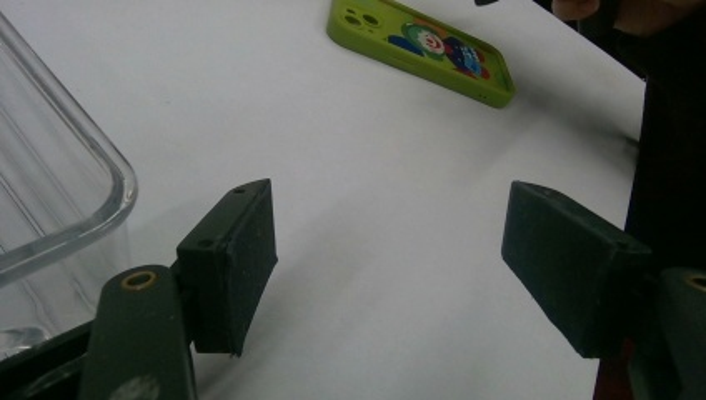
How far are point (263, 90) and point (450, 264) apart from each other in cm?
13.2

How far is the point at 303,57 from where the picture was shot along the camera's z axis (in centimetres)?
22.4

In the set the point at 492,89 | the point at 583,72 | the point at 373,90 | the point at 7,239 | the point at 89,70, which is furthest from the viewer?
the point at 583,72

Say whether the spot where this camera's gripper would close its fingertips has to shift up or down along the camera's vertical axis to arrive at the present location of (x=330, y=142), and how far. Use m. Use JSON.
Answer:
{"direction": "up", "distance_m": 0.032}

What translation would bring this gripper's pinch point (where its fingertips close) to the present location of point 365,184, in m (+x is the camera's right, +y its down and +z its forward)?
(-0.004, -0.010, 0.071)

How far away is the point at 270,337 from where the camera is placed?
0.125 m

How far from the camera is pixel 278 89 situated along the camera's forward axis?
0.199m

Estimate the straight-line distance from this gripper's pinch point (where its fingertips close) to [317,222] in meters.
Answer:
0.055

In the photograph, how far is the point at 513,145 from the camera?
0.259 metres

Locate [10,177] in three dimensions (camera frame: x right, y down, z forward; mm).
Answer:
(-115, -8, 121)

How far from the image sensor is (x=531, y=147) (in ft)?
0.873

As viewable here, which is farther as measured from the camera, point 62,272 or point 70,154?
point 70,154

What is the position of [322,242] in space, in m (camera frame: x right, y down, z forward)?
(-0.013, 0.018, 0.154)

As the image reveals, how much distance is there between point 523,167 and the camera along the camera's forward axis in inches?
9.73

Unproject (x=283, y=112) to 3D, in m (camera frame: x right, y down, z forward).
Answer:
(-0.037, -0.046, 0.190)

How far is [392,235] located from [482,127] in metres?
0.131

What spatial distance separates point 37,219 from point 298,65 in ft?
0.496

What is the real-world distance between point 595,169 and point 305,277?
0.851ft

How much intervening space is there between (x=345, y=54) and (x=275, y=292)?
17.4cm

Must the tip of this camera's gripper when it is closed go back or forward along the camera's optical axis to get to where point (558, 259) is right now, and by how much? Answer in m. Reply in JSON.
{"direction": "back", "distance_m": 0.029}

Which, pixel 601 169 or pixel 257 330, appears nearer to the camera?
pixel 257 330

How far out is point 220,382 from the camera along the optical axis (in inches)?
4.41

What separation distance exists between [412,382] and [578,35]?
20.23 inches

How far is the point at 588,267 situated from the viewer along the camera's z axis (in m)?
0.074

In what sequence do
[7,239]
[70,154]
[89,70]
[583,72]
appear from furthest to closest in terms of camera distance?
[583,72] > [89,70] > [70,154] > [7,239]

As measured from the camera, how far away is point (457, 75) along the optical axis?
0.262 m

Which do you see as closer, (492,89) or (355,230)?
(355,230)
